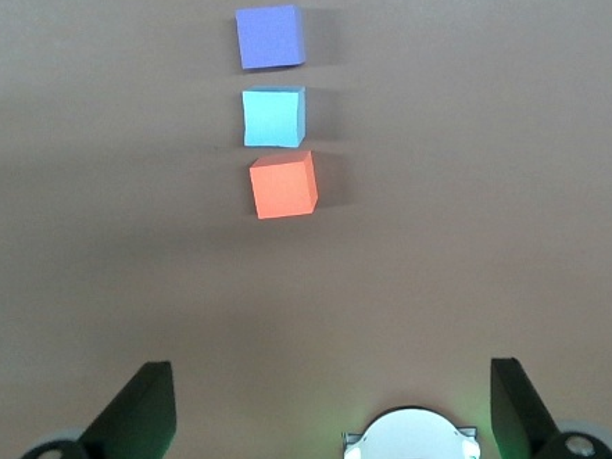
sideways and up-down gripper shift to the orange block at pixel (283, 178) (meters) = left 0.078, up 0.004
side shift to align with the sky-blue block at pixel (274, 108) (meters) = left 0.087
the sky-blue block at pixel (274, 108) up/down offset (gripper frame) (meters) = up 0.080
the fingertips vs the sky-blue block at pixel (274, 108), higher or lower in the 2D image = lower
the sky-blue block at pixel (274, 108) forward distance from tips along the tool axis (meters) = 0.430
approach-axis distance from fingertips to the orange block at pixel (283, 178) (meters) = 0.432
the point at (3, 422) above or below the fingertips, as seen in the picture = below
